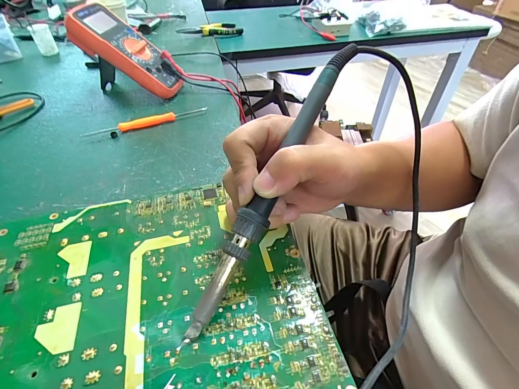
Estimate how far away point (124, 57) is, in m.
0.444
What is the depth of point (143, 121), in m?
0.422
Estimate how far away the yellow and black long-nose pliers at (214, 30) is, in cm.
71.3
